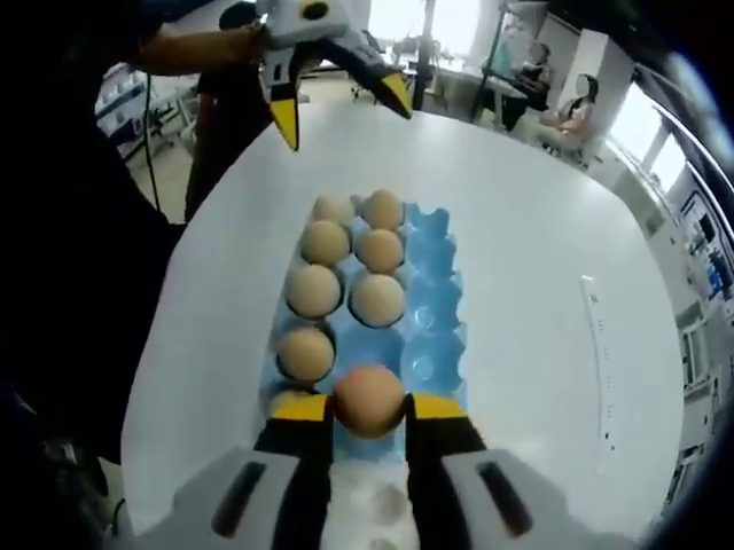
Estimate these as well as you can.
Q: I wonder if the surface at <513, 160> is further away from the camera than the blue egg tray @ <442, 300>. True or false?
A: True
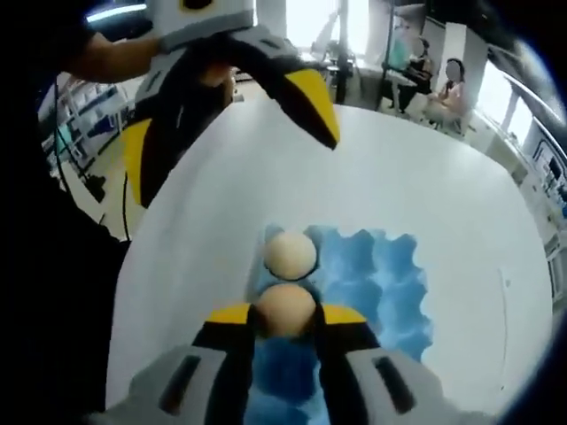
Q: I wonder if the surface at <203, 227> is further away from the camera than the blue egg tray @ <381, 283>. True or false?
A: True
